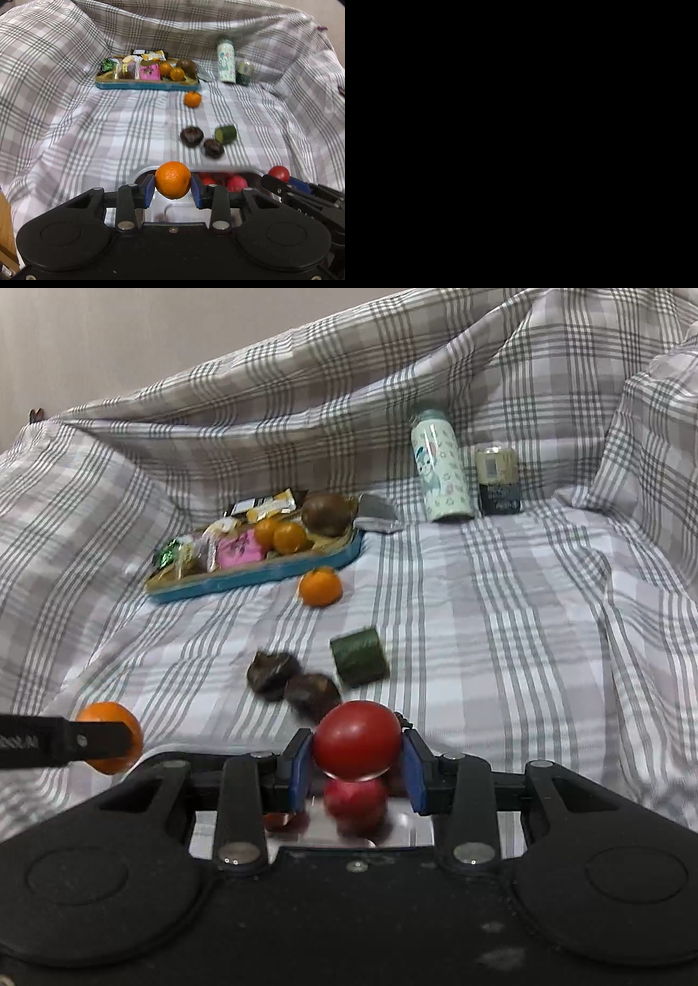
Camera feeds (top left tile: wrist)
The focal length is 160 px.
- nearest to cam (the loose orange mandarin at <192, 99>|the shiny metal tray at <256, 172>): the shiny metal tray
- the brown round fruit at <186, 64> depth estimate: 17.6 inches
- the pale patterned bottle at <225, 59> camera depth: 19.7 inches
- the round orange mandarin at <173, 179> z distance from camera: 5.6 inches
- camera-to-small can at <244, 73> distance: 20.5 inches
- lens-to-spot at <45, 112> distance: 11.7 inches
